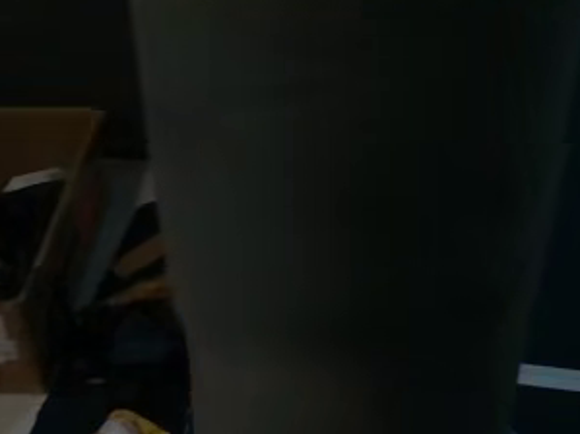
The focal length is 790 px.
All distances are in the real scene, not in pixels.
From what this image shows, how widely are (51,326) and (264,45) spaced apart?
3.626 feet

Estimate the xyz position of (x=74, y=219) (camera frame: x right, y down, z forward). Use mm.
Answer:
(-327, 5, 1198)

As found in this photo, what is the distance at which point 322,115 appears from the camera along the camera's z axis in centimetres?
6.6

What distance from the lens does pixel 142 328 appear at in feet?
3.643

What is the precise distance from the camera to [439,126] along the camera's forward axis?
0.222 feet

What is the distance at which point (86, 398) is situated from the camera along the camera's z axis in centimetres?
108.3

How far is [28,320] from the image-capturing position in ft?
3.377

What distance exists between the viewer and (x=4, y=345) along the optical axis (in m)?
1.039

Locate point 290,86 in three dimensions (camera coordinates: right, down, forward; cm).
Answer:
(0.0, -1.1, 6.5)

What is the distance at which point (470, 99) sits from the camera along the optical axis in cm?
6.7

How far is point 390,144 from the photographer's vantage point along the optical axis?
6.8 cm

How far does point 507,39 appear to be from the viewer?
0.218 ft

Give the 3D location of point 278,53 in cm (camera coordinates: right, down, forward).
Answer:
(-0.1, -1.3, 6.4)
